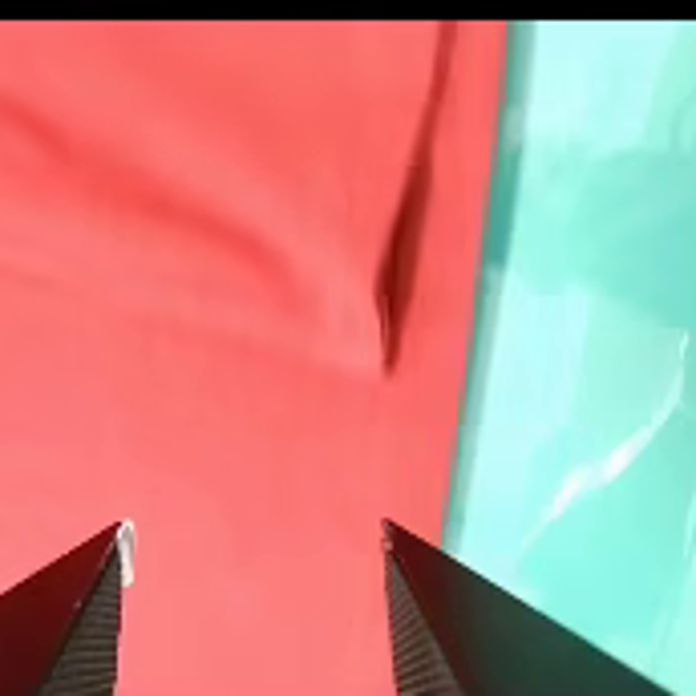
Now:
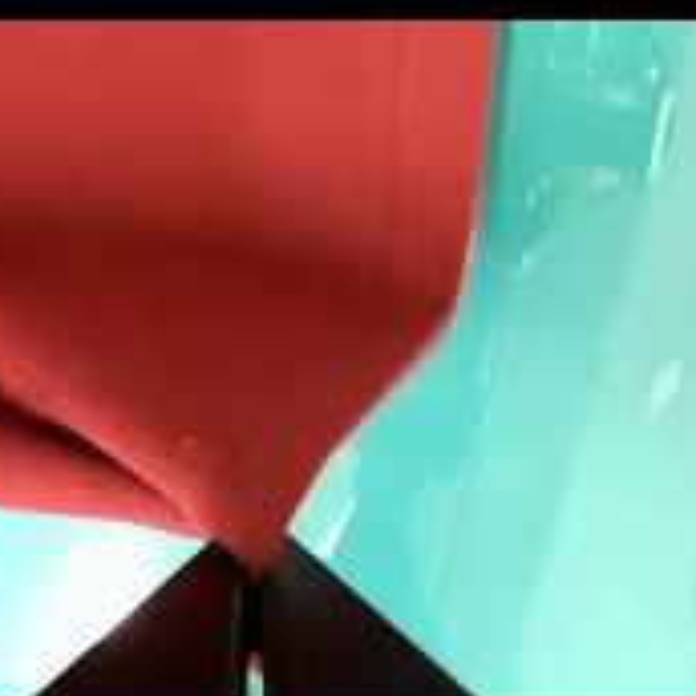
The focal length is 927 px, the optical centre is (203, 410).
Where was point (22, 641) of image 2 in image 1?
out of view
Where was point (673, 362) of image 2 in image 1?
out of view
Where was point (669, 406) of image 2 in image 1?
out of view
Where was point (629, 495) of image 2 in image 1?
out of view
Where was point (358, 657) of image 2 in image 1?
on the gripper
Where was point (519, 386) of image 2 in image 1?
out of view
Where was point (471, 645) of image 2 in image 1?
out of view
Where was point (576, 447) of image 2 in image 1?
out of view
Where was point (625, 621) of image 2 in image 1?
out of view
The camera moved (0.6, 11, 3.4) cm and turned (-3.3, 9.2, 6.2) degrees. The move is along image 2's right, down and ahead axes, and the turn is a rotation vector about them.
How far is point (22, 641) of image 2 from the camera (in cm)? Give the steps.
In image 1: out of view, so can't triangulate
Depth ≈ 40.9 cm
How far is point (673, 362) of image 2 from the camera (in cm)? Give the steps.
In image 1: out of view, so can't triangulate
Depth ≈ 27.7 cm
